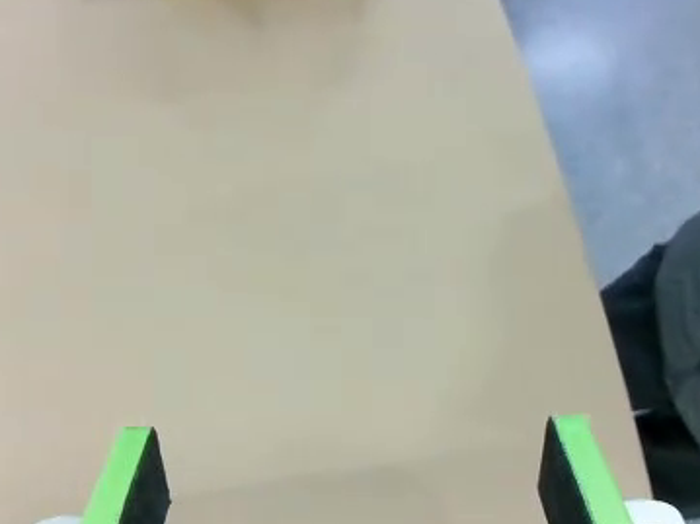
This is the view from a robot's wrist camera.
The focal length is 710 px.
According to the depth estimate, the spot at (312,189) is 62cm from the camera.
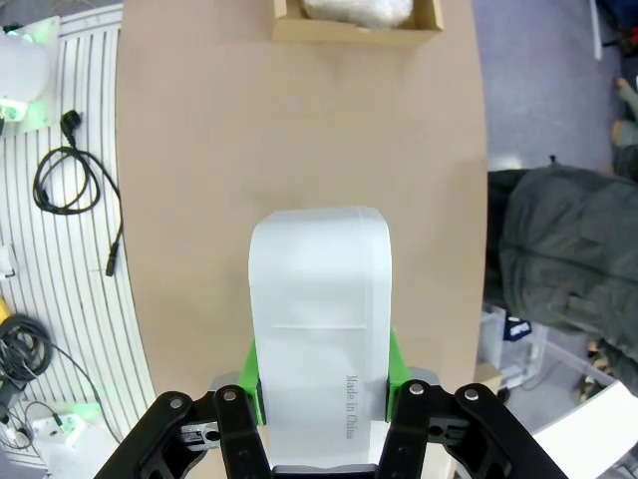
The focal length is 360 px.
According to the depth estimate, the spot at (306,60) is 49cm from the camera.
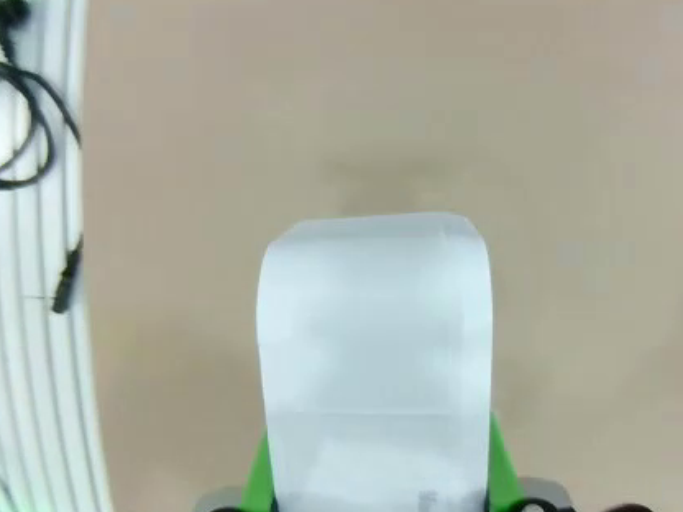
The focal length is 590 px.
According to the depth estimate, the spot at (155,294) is 43cm from the camera.
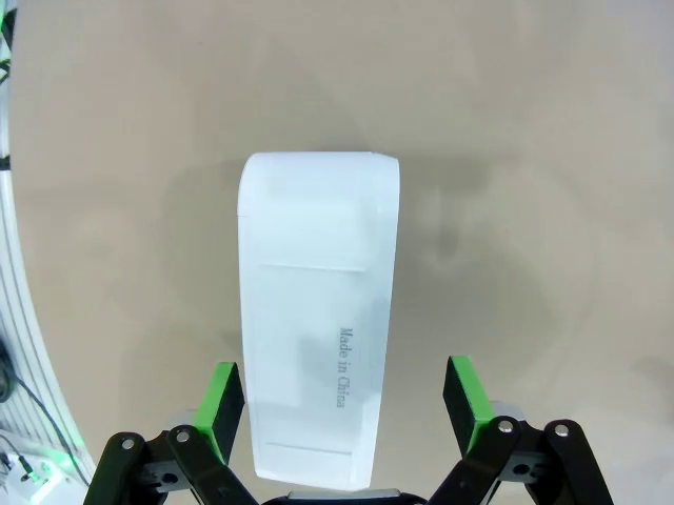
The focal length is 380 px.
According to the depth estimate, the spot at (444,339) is 19cm from the camera.
